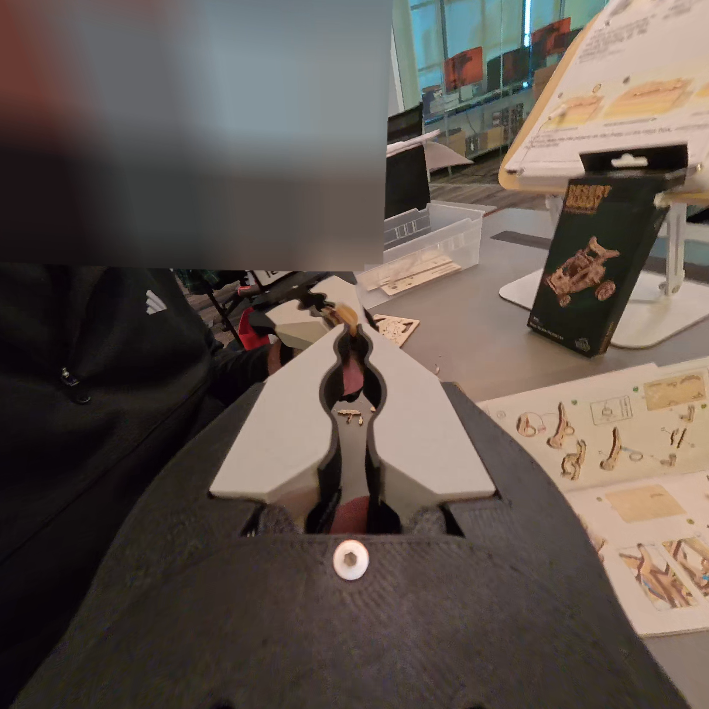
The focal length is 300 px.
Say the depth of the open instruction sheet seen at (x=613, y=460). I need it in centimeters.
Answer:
23.7 centimeters
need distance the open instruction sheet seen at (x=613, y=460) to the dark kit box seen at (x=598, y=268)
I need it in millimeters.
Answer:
198 millimeters
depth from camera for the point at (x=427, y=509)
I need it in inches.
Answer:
2.4 inches
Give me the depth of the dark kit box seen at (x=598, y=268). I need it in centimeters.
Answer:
31.3 centimeters
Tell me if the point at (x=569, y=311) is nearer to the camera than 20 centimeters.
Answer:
no
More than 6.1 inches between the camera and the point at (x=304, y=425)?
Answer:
no
